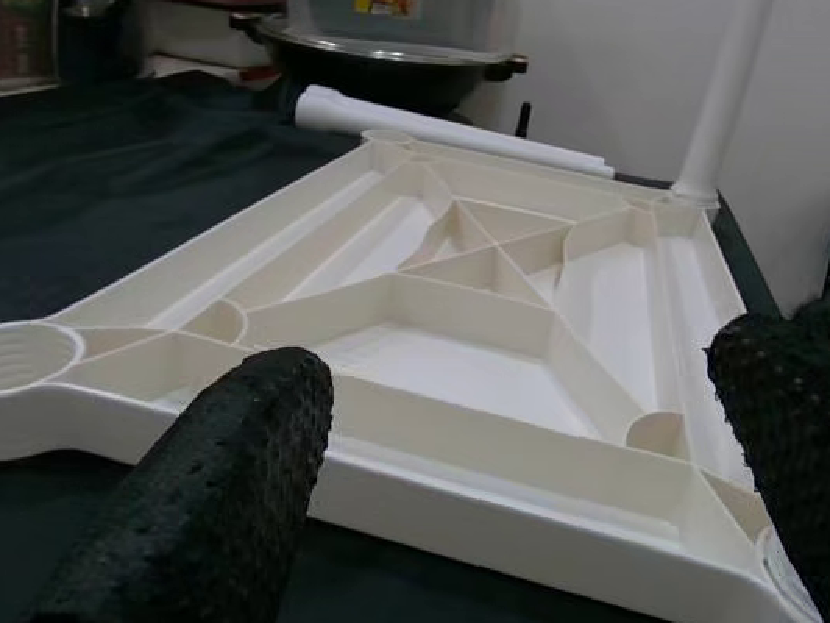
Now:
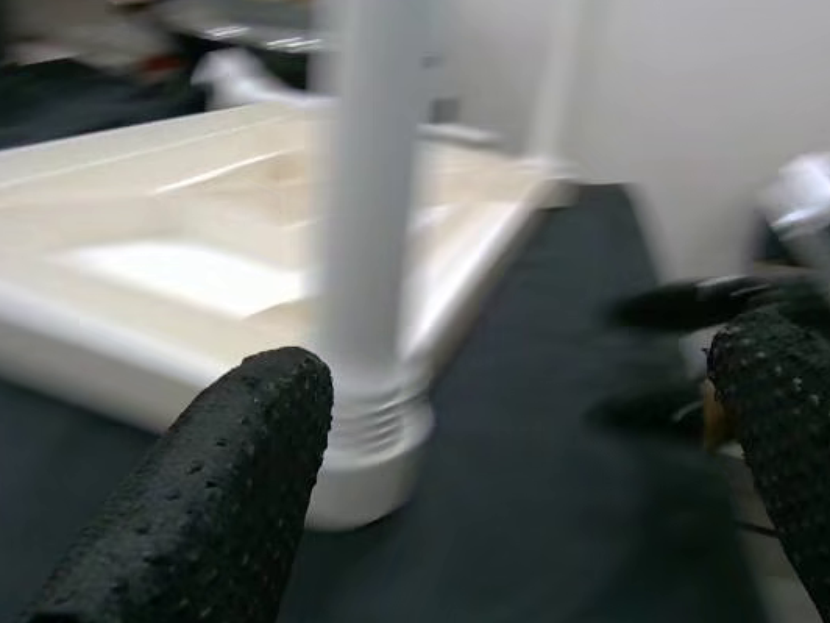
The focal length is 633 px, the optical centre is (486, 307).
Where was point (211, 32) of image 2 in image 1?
[321, 43]
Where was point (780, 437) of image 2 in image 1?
on the gripper
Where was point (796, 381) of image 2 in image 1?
on the gripper
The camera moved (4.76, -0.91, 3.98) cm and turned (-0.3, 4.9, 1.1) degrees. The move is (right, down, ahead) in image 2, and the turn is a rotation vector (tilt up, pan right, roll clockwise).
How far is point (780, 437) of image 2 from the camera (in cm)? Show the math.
Same point in image 1: it moves with the camera, so can't triangulate
Depth by eye: about 8.1 cm
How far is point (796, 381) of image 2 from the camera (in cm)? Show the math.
Same point in image 1: it moves with the camera, so can't triangulate
Depth by eye: about 8.0 cm
